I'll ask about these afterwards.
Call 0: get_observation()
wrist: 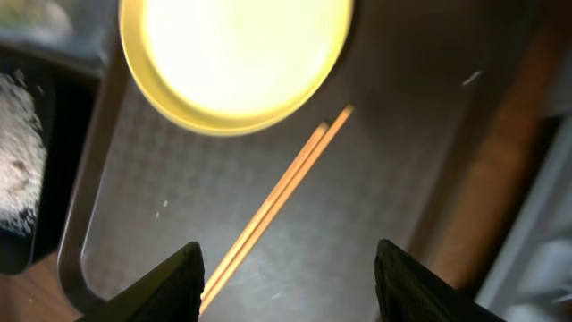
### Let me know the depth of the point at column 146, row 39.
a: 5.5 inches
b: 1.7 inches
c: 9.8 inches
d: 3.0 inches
c: 9.8 inches

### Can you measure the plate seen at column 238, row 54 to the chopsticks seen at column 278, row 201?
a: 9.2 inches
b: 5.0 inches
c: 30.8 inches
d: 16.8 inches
b: 5.0 inches

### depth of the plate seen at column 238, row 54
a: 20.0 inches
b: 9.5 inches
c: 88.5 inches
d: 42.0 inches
b: 9.5 inches

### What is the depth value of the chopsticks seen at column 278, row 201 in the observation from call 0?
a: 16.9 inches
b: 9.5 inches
b: 9.5 inches

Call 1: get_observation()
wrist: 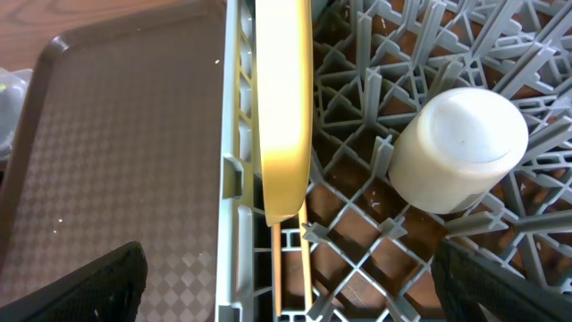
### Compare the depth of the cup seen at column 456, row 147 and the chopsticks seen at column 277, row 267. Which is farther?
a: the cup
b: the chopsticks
b: the chopsticks

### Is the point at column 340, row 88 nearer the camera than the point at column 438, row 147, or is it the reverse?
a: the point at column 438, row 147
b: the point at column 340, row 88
a: the point at column 438, row 147

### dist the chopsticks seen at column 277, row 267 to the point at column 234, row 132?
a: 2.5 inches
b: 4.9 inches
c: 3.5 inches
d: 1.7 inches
b: 4.9 inches

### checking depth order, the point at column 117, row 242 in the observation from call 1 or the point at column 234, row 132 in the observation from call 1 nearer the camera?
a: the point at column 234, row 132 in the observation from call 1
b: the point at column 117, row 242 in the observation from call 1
a: the point at column 234, row 132 in the observation from call 1

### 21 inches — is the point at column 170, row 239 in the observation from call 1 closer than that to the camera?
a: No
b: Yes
b: Yes

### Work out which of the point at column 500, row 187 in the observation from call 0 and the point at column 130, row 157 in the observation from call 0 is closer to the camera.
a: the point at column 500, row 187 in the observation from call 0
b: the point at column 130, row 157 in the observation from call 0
a: the point at column 500, row 187 in the observation from call 0

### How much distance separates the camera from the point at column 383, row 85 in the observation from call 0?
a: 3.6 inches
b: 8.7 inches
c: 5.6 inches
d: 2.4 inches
b: 8.7 inches

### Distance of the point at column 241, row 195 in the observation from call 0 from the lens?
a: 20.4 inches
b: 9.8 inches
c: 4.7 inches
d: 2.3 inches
b: 9.8 inches

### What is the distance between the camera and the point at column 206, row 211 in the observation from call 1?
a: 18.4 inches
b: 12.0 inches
b: 12.0 inches

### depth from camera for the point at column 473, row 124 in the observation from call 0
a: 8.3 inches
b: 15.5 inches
a: 8.3 inches

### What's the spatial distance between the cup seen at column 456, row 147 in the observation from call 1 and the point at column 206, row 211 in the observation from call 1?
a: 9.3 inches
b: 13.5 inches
a: 9.3 inches

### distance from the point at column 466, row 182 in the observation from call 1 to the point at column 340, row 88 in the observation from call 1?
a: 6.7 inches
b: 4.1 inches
a: 6.7 inches

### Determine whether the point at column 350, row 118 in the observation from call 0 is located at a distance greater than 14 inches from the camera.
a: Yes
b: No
b: No

